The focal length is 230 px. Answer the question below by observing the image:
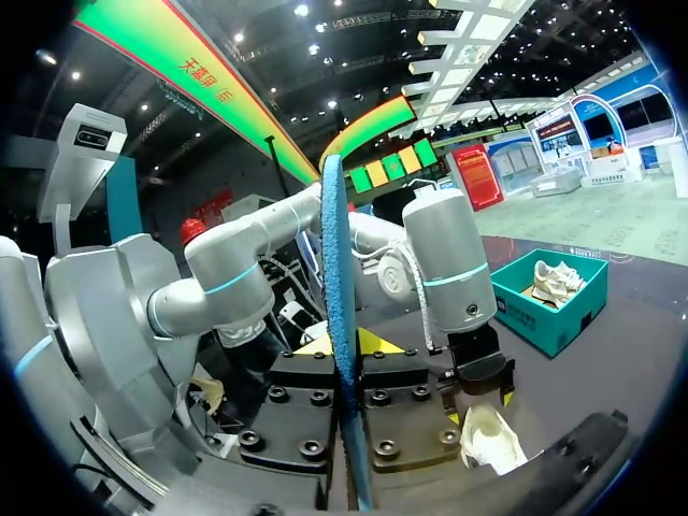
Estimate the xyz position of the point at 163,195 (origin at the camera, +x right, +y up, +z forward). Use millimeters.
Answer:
(-6425, 1813, 5847)

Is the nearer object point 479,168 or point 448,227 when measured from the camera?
point 448,227

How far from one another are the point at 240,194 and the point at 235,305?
7.56 meters

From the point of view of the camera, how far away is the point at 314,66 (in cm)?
468.5

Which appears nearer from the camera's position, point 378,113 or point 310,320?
point 310,320

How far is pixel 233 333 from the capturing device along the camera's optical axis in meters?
1.32

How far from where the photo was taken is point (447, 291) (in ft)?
0.84

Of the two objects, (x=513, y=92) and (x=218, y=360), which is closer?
(x=218, y=360)

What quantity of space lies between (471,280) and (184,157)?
27.338 feet

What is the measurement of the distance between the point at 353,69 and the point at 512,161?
6.04 metres

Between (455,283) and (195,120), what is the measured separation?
7.15 metres

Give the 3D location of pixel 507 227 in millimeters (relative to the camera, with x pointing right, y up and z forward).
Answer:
(3368, 421, 3964)

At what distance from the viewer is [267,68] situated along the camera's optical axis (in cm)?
422.9

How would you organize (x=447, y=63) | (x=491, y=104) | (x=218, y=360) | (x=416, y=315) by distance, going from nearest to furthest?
(x=416, y=315)
(x=218, y=360)
(x=447, y=63)
(x=491, y=104)

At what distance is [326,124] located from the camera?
734.1cm

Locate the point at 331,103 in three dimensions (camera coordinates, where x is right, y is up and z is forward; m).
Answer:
(-0.565, 4.728, 6.439)

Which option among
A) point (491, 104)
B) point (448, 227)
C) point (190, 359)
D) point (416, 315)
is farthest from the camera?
point (491, 104)

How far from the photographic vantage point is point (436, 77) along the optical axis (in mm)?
5588

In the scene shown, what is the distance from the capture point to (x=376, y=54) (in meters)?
4.67

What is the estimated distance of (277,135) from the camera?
21.272ft

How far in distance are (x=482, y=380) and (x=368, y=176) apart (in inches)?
317.22

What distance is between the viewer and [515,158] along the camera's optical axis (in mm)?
5929

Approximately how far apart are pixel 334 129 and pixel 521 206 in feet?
22.11
